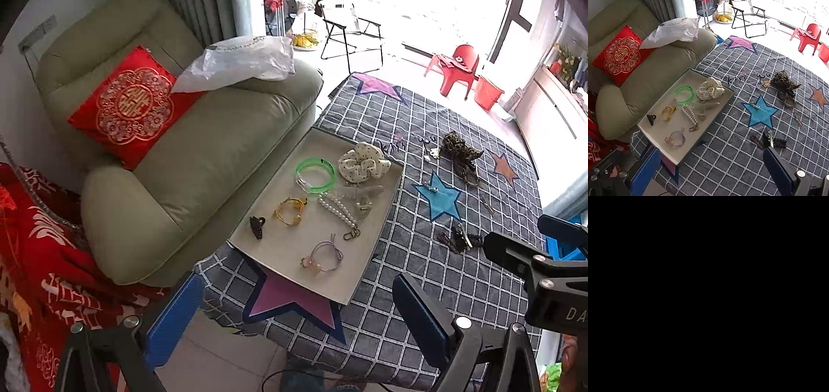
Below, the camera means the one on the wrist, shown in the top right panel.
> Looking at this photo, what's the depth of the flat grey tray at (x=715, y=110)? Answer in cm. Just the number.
39.8
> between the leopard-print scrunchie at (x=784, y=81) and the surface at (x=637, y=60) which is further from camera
surface at (x=637, y=60)
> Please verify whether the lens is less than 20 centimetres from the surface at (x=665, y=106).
no
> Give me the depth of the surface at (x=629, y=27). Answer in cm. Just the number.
74.7
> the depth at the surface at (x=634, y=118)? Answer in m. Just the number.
0.576
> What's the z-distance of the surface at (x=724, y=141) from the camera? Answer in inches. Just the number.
13.6
